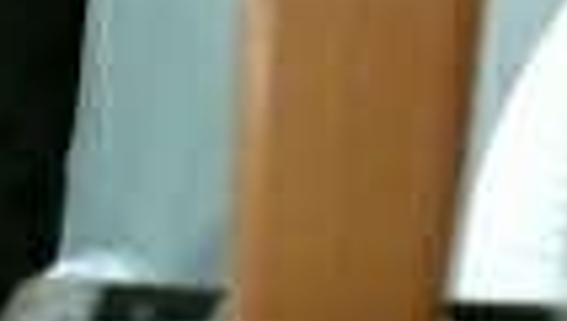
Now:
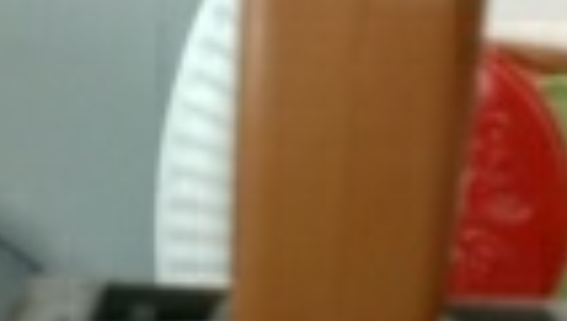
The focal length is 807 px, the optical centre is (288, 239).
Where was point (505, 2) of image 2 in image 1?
out of view
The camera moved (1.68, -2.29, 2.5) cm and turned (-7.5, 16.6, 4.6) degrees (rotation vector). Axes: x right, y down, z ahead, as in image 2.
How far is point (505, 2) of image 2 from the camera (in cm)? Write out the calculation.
In image 1: out of view, so can't triangulate
Depth by eye ≈ 17.0 cm
